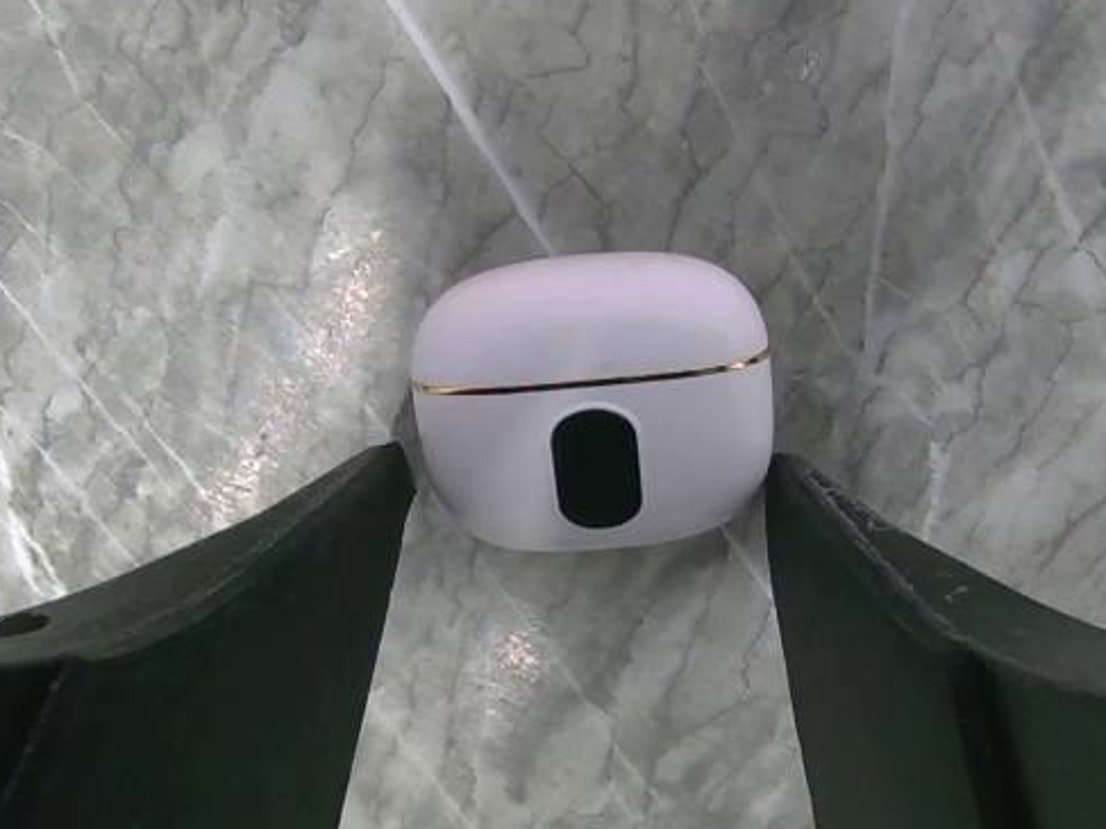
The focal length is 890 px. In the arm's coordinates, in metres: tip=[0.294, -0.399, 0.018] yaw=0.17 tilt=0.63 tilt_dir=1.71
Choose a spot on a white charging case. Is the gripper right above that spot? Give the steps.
White charging case: at (593, 391)
Going straight down, the gripper lands at: (584, 470)
Error right in the image ≈ 0.002 m
Error up in the image ≈ 0.019 m
Image right, in the arm's axes = (cos(yaw), sin(yaw)) = (cos(0.17), sin(0.17)) = (0.986, 0.169)
Image up, in the arm's axes = (-sin(yaw), cos(yaw)) = (-0.169, 0.986)
Move = error right × image right + error up × image up = 0.002 × (0.986, 0.169) + 0.019 × (-0.169, 0.986) = (-0.001, 0.019) m
New position = tip + move = (0.294, -0.399) + (-0.001, 0.019) = (0.293, -0.380) m
Distance to move = √((-0.001)² + 0.019²) = 0.019 m
Lined up (within 0.02 m)? 0.019 < 0.02, so yes
